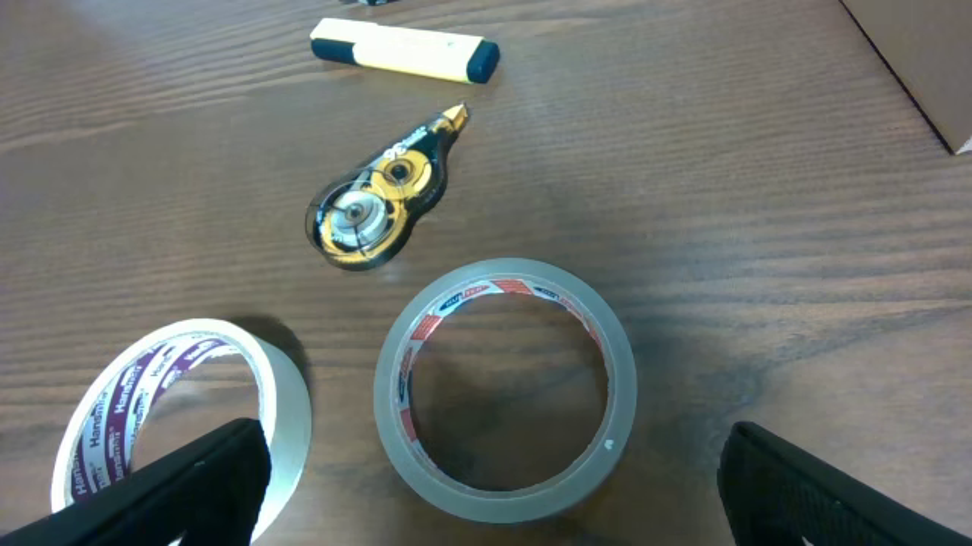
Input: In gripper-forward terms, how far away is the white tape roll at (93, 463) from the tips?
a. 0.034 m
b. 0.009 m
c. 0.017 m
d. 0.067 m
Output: d.
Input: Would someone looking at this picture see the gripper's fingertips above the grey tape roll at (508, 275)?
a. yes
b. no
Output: b.
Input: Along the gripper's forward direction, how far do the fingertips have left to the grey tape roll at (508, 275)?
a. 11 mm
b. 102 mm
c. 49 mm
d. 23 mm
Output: b.
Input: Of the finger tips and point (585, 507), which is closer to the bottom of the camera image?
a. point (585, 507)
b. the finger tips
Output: a.
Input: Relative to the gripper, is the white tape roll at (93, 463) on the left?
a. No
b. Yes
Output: b.
